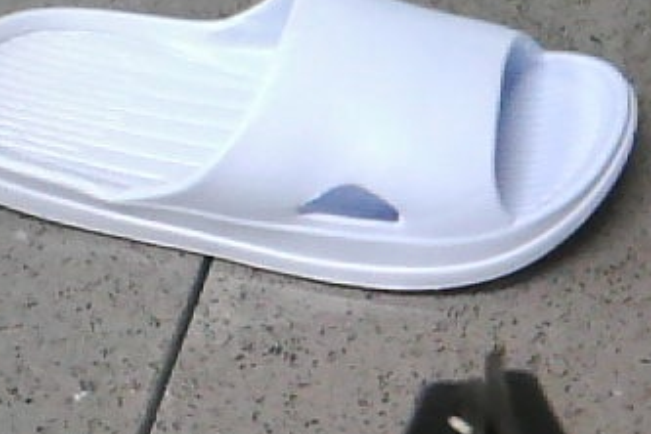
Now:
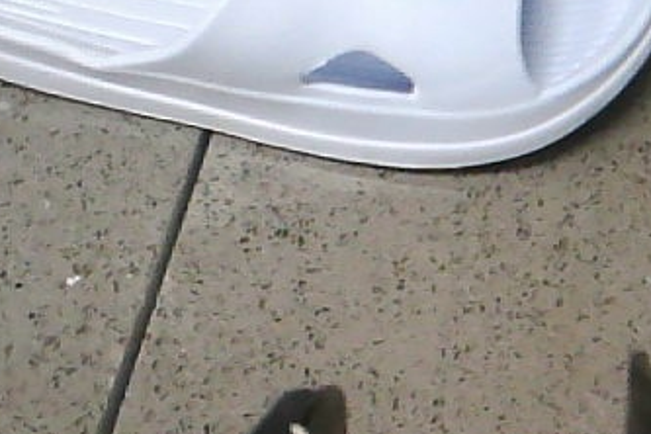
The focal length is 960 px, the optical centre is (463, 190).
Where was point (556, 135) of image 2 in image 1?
[528, 259]
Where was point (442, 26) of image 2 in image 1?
[424, 161]
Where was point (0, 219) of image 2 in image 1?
[14, 339]
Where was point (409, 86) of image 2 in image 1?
[395, 216]
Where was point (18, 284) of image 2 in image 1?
[28, 399]
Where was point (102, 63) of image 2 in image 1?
[116, 197]
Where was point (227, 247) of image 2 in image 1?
[224, 364]
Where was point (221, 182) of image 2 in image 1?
[220, 304]
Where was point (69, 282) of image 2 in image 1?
[76, 397]
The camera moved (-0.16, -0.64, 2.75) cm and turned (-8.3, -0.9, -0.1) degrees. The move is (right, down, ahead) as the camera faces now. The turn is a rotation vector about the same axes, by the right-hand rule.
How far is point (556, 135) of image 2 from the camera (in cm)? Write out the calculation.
Match in image 1: (528, 259)
Lens distortion: small
Corrected for the turn = (528, 259) rotated by (8.3, 0.9, 0.1) degrees = (543, 120)
Parallax in y = 120 - 135 = -15 px
Pixels from centre = 120 - 190 = -70 px
Depth = (focal length · move down - pixels from centre · move ahead) / parallax = (960 · (-0.64) - (-70) · 2.75) / (-15) = (-614.4 - (-192.5)) / (-15) = -421.9 / (-15) = 28.1 cm
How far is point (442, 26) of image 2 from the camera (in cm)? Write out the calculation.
Match in image 1: (424, 161)
Lens distortion: small
Corrected for the turn = (424, 161) rotated by (8.3, 0.9, 0.1) degrees = (439, 20)
Parallax in y = 20 - 26 = -6 px, too small to triangulate
Depth ≈ 26.5 cm
